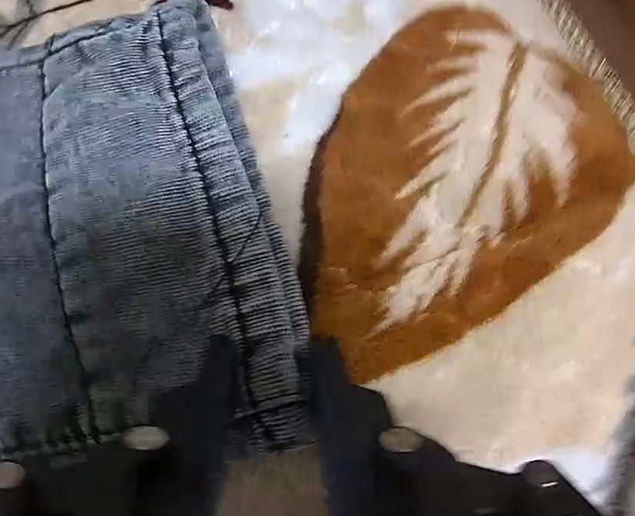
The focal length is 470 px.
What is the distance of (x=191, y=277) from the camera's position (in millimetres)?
127

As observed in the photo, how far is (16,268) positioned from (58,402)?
0.043 m

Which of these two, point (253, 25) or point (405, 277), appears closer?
point (405, 277)

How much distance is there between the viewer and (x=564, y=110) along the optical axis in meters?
0.174

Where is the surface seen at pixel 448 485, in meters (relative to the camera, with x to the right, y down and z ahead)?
(0.022, 0.038, 0.070)

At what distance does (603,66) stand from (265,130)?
0.570ft

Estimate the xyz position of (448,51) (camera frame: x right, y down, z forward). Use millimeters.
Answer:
(58, -88, 186)

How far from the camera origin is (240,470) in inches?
5.12

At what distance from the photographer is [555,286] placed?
148mm

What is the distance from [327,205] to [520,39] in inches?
5.11

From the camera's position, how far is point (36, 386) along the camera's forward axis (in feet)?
0.373

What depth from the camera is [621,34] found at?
0.207 meters

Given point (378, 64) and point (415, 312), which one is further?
point (378, 64)

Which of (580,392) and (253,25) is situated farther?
(253,25)

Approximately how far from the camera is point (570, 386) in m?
0.138

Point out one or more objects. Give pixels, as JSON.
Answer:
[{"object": "stitched hem", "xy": [175, 183]}]

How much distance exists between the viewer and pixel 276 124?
17.3cm

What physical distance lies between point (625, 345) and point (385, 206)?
0.102m
